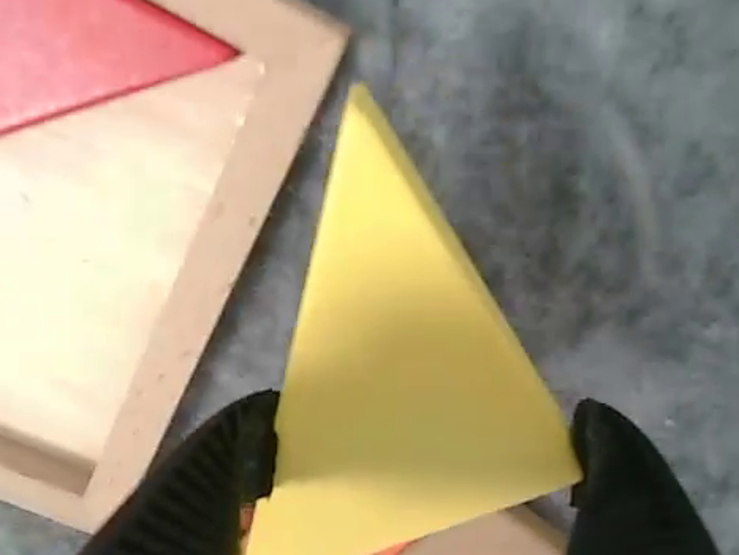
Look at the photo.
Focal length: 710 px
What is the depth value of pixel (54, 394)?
Depth: 15.2 centimeters.

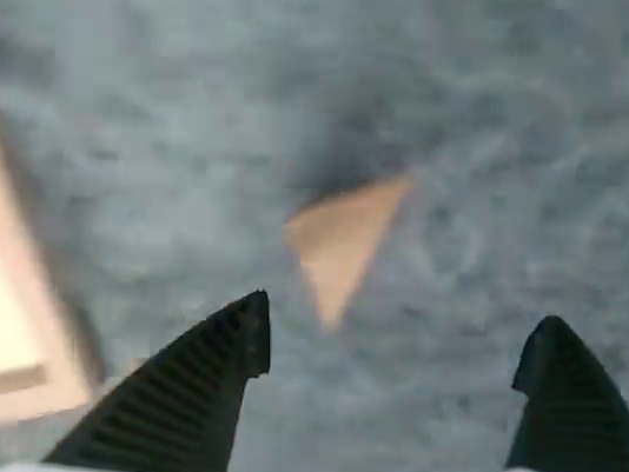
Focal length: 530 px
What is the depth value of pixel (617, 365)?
Depth: 16.2 centimeters.

